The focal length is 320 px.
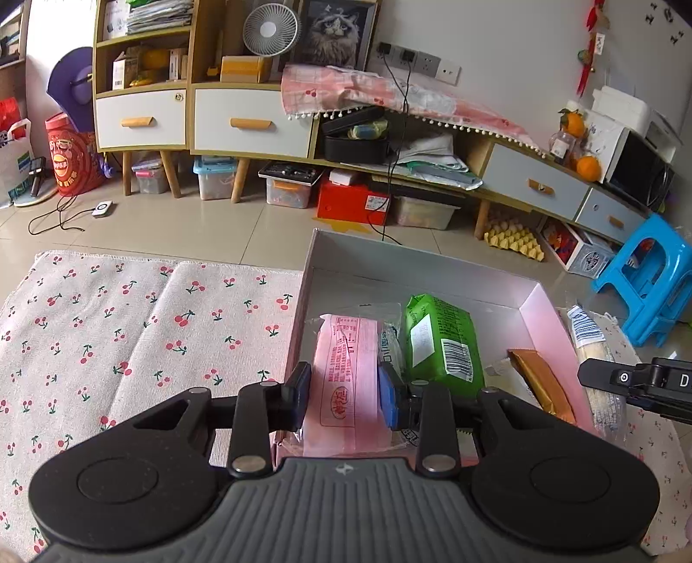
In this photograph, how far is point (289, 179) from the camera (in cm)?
90.4

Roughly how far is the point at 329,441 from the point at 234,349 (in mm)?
125

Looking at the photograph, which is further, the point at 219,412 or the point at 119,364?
the point at 119,364

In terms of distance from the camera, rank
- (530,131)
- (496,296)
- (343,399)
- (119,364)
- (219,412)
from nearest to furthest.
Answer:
(219,412)
(343,399)
(119,364)
(496,296)
(530,131)

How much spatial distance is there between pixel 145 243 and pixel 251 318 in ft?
2.460

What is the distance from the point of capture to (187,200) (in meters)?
0.973

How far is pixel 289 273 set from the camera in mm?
299

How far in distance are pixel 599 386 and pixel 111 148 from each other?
4.094 feet

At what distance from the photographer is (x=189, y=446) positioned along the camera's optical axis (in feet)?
0.198

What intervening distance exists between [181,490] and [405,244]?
0.990 meters

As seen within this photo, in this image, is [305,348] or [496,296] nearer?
[305,348]

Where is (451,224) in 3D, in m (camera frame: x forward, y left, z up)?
(1.138, -0.404, 0.260)

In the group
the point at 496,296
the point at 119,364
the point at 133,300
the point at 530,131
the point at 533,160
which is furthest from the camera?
the point at 530,131

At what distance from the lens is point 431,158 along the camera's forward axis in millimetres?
896

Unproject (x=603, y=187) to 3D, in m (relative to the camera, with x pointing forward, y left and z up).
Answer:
(0.889, -1.006, 0.414)

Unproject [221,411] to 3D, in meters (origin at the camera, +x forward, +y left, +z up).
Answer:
(0.089, 0.037, -0.036)

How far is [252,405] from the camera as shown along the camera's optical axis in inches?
3.47

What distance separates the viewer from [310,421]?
0.133 meters

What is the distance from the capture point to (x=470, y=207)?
3.689 ft

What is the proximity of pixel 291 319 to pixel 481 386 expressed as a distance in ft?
0.503

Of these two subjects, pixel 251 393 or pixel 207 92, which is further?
pixel 207 92

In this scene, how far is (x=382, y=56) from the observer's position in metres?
0.857

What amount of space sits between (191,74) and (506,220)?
1.269m
